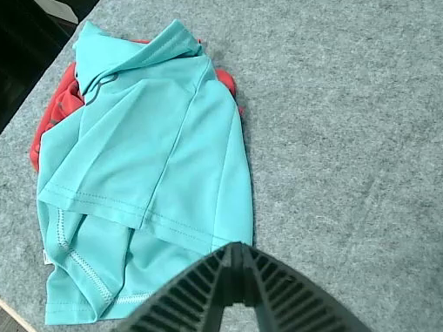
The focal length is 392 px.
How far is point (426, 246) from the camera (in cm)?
28.2
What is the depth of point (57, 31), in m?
0.972
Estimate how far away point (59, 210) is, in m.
0.324
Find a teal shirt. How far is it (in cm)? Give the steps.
Pixel: (145, 151)
Edge pixels: (37, 177), (246, 158)
Apparent span = sqrt((246 - 37)**2 + (177 - 158)**2) = 210 px
Real span ~ 17.1 cm
Distance = focal length * real span / apparent span = 392 * 17.1 / 210 = 31.9 cm
